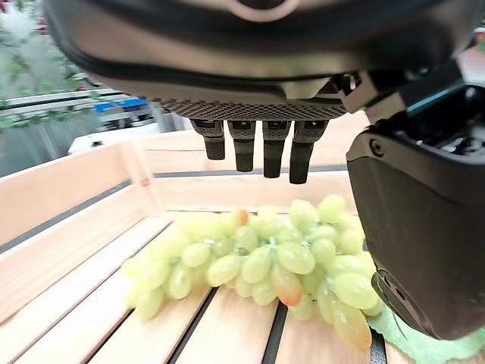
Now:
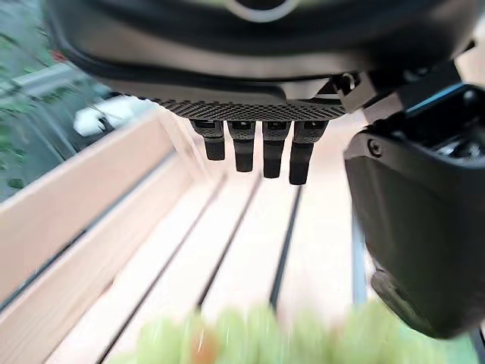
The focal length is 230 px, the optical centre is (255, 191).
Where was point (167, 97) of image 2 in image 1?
on the gripper
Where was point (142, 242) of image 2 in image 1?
[64, 275]
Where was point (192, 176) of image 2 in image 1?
[146, 209]
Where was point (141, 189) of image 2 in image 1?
[77, 216]
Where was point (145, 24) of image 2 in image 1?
on the gripper
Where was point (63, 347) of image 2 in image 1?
out of view
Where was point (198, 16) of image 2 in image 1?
on the gripper
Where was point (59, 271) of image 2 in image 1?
out of view
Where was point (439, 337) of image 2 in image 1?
on the gripper
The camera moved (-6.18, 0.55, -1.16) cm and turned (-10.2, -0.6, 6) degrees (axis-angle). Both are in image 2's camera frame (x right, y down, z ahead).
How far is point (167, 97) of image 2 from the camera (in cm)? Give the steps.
Same point in image 1: it moves with the camera, so can't triangulate
Estimated depth: about 6.5 cm
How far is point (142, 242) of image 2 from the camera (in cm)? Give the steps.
Same point in image 1: (64, 275)
Lens distortion: small
Without the rotation = (64, 275) rotated by (10.2, 0.6, -6) degrees = (85, 248)
Shift in x = 85 - 142 = -57 px
Pixels from centre = 85 - 255 = -170 px
Depth = (focal length * move right - pixels from centre * move ahead) / shift = (230 * (-6.18) - (-170) * (-1.16)) / (-57) = (-1421.4 - 197.2) / (-57) = -1618.6 / (-57) = 28.4 cm
